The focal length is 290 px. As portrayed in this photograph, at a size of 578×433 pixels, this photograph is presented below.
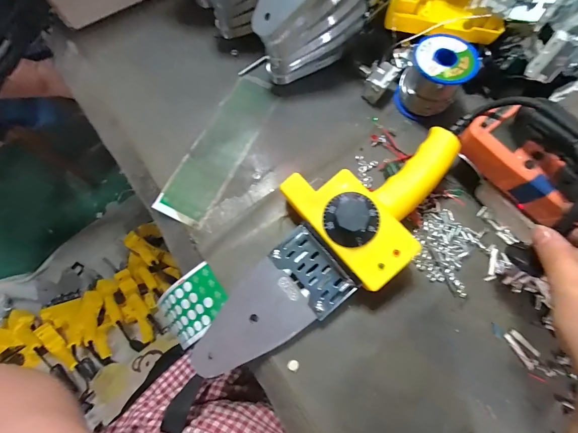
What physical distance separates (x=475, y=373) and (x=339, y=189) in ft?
0.69

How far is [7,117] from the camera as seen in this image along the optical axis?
2.279 ft

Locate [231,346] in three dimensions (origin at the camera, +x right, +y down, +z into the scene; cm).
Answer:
(-5.2, 11.8, 26.4)

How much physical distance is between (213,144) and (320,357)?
25.0 centimetres

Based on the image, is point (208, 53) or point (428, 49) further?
point (208, 53)

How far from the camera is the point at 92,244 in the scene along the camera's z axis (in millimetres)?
1045

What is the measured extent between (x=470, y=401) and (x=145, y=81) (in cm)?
46.1

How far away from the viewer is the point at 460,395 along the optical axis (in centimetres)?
25.8

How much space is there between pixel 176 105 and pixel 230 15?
135mm

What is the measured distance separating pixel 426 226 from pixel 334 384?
179 millimetres

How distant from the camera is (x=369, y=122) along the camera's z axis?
0.35 meters

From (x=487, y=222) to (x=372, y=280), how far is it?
0.16 meters

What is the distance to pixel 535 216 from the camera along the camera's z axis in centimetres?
27.0

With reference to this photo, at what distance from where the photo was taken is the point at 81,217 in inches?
45.61

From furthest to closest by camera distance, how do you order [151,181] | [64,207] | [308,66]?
[64,207]
[308,66]
[151,181]

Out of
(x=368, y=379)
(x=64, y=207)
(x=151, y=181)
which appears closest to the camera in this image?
(x=368, y=379)

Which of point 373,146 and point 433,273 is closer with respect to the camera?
point 433,273

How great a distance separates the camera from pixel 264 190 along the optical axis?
12.36 inches

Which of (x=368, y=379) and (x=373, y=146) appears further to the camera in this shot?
(x=373, y=146)

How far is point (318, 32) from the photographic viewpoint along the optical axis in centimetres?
31.8

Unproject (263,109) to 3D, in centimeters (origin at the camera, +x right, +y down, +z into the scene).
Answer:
(-3.0, -12.9, 34.6)

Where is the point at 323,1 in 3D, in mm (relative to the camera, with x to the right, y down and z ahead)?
(34, -213, 288)

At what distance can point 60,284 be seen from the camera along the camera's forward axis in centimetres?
100.3
